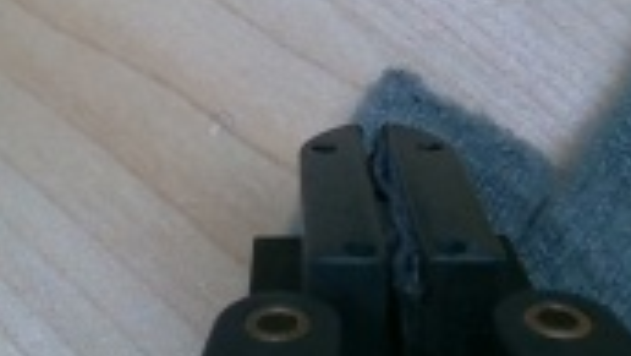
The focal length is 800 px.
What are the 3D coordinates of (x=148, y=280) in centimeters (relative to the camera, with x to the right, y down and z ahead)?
(-2.5, 1.5, 11.8)

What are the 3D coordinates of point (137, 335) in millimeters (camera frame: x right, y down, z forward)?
(-26, 23, 117)

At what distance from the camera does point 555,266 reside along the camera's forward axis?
0.109 m

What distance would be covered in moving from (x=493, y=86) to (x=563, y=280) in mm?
31

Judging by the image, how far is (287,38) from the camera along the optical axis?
12.4 centimetres

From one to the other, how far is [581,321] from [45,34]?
0.305 feet

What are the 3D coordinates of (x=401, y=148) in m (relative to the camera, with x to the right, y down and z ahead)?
(0.010, -0.003, 0.089)

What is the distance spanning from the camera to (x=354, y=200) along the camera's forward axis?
0.080 m

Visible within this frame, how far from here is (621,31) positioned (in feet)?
0.401

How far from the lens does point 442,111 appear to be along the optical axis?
0.397 feet

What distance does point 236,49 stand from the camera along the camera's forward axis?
124 millimetres

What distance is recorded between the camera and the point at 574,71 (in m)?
0.121

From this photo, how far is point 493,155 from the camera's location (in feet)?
0.390

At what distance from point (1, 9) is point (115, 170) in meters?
0.033

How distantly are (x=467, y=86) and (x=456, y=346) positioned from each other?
0.058m

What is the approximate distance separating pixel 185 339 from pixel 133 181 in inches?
0.97

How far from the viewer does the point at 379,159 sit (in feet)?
0.300
